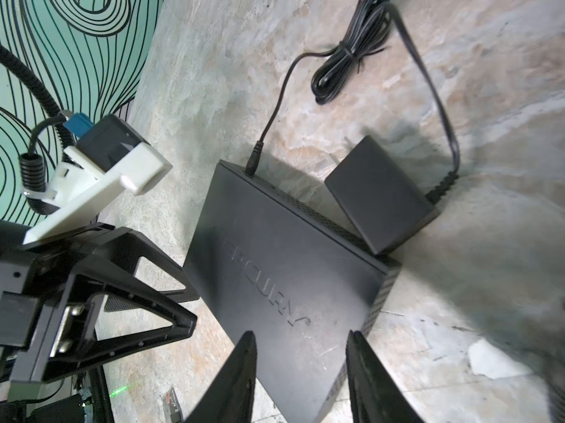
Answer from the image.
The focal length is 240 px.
> So how far away from us is the spot at pixel (63, 376) in this picture?
1: 0.15 meters
2: 0.28 meters
3: 0.07 meters
1
> So how far away from us is the spot at pixel (383, 245) in this picture?
1: 0.11 meters
2: 0.36 meters
3: 0.20 meters
1
> So how far away from us is the spot at pixel (91, 196) in this picture?
1: 0.59 meters
2: 0.31 meters
3: 0.16 meters
3
> So how far away from us is the spot at pixel (72, 207) in this picture?
1: 0.35 meters
2: 0.16 meters
2
> So how far away from us is the spot at pixel (449, 246) in this picture?
1: 0.24 meters
2: 0.02 meters
3: 0.11 meters
4: 0.05 meters
3
> So how far away from us is the spot at pixel (298, 127) in this picture?
1: 0.18 meters
2: 0.11 meters
3: 0.04 meters
4: 0.06 meters
1
> Estimate how far from the lens the spot at pixel (374, 196) is.
1: 0.11 meters
2: 0.04 meters
3: 0.07 meters
1
